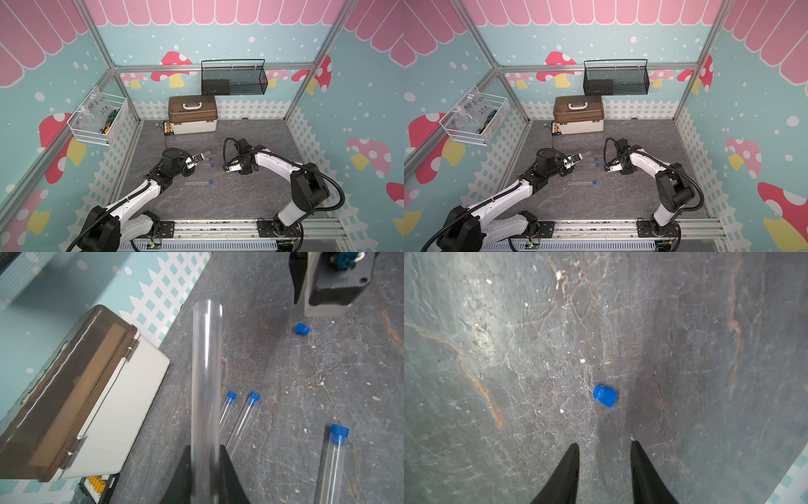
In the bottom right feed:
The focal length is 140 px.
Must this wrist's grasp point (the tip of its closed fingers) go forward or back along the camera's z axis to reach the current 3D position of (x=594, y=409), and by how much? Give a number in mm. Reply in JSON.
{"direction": "forward", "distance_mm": 56}

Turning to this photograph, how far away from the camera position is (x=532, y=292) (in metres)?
0.105

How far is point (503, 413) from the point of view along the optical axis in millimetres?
131

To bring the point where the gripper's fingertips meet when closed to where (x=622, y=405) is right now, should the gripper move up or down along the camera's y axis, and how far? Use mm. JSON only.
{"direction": "up", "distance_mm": 18}

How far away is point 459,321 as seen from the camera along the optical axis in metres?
0.101

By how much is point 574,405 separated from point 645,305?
11.2 cm

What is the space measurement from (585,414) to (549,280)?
11.6 centimetres

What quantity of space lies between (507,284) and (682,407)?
0.210 meters

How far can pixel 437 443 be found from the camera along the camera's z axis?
0.127 meters

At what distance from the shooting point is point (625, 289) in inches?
4.66

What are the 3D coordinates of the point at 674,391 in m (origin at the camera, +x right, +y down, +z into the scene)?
(0.086, 0.020, 0.167)

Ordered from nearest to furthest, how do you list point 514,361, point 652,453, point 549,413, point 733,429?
1. point 514,361
2. point 549,413
3. point 652,453
4. point 733,429

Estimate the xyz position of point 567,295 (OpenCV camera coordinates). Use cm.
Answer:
(-2.8, -5.7, 11.1)

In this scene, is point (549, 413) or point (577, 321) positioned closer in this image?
point (577, 321)

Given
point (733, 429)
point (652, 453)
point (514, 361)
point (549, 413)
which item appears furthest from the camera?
point (733, 429)

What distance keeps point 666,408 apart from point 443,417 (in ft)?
0.720

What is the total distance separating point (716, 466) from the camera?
245 mm

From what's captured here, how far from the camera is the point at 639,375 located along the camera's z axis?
0.149 m

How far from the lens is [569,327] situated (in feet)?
0.389

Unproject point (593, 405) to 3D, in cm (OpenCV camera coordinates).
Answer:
(-1.0, 3.0, 14.9)

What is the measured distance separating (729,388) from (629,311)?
172 mm

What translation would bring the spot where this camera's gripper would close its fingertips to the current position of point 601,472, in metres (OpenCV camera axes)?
(-0.003, 0.070, 0.090)

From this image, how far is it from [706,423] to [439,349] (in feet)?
0.968

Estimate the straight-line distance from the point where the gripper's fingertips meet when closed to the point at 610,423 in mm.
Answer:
67

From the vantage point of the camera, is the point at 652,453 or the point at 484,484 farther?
the point at 652,453

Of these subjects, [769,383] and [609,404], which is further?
[769,383]

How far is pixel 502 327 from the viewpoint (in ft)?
0.355
